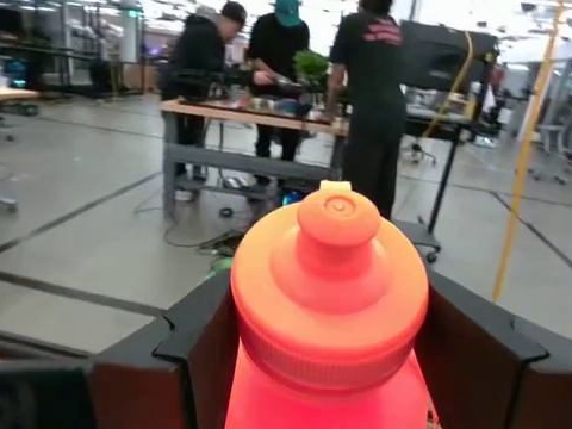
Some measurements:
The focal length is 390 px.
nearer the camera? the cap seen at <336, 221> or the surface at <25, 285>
cap seen at <336, 221>

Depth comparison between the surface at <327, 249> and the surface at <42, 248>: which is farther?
surface at <42, 248>

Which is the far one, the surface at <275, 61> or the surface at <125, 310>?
surface at <275, 61>

